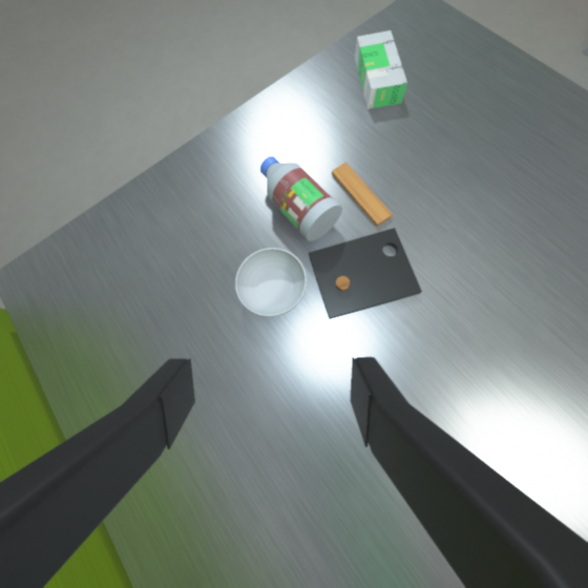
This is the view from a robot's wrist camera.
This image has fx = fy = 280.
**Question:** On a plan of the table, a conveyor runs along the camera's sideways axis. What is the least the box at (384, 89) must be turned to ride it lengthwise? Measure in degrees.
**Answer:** 83

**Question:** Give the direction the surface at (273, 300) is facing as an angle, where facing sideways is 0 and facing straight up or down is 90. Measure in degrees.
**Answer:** 88

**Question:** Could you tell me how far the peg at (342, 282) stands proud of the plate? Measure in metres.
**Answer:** 0.010

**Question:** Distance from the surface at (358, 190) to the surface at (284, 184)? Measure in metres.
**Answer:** 0.118

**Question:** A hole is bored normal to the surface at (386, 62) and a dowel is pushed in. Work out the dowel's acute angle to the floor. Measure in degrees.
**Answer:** 90

